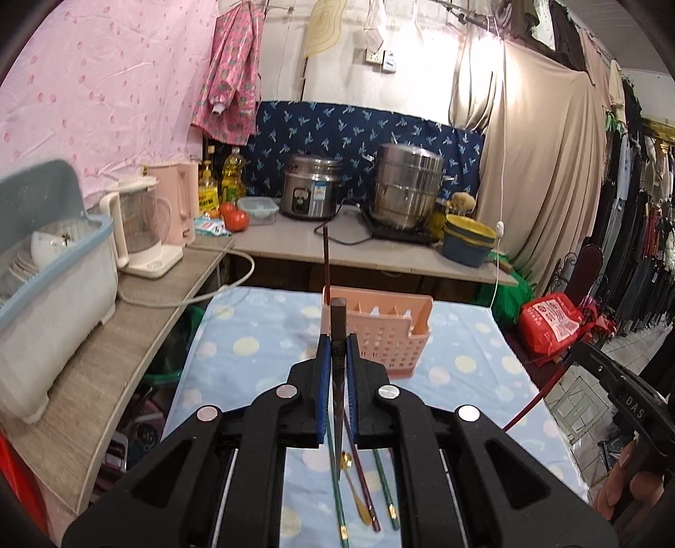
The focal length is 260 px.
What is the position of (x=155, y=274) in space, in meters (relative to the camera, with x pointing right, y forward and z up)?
(-0.419, 0.489, -0.002)

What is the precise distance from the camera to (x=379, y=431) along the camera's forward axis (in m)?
0.06

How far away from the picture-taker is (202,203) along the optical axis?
0.85 meters

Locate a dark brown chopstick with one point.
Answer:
(338,325)

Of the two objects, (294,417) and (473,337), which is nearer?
(294,417)

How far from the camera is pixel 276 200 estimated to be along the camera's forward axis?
1.27 metres

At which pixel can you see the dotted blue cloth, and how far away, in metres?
(253,333), 0.503 metres

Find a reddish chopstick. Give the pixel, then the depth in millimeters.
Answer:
[362, 476], 273 millimeters

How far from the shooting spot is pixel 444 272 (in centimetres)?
83.4

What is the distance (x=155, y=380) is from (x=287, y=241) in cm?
59.2

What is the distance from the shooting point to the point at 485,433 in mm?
49

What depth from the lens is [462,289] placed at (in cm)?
100.7

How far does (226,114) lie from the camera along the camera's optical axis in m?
0.96

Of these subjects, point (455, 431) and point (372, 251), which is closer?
point (455, 431)

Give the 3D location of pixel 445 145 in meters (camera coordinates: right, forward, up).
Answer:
(0.549, 1.132, 0.658)

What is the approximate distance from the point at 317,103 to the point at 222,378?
3.908 feet

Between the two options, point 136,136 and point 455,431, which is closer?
point 455,431

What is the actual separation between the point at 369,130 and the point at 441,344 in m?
1.03

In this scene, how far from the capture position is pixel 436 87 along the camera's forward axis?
1090 millimetres

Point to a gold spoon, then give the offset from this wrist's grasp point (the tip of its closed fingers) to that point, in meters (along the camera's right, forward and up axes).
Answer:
(348, 460), offset (0.015, 0.162, -0.223)

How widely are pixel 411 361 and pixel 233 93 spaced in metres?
1.17
